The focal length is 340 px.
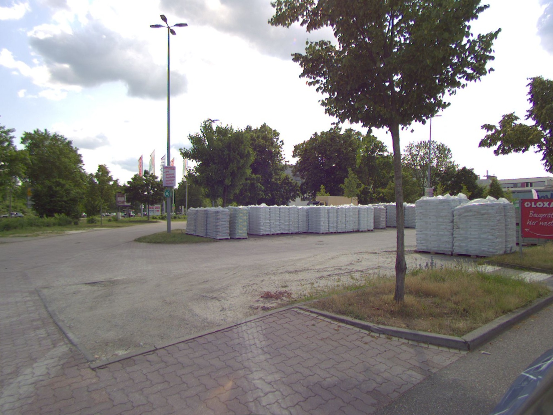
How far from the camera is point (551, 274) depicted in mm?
8188

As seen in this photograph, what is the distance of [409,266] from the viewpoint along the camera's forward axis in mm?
9015

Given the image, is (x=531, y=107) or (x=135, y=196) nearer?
(x=531, y=107)

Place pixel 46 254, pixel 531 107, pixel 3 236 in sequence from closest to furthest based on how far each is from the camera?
pixel 531 107 → pixel 46 254 → pixel 3 236

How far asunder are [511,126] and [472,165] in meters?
77.8

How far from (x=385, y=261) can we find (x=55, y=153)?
5257 cm

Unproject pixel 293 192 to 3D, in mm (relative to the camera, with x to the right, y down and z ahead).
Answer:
(3472, -3032, 73447)

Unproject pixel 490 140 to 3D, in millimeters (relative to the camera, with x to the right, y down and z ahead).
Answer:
(6192, -1877, 10317)

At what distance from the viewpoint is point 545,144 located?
9.74 m

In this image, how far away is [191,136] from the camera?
22307mm

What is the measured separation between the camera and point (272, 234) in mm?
21706

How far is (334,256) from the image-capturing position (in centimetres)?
1145

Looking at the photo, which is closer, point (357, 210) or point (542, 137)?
point (542, 137)

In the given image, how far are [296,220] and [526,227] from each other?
47.4 feet

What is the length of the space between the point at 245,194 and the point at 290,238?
27184mm

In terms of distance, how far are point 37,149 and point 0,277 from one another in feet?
160

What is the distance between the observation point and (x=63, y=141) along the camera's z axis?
51.3m

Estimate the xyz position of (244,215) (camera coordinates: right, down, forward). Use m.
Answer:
(-1.78, 0.45, 18.61)

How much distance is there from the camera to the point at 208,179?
2130 cm

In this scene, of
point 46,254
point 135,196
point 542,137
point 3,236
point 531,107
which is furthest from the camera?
point 135,196

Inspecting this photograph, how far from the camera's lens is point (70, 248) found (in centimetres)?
1427

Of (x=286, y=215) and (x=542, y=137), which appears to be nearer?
(x=542, y=137)

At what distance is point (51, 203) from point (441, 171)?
77351 mm
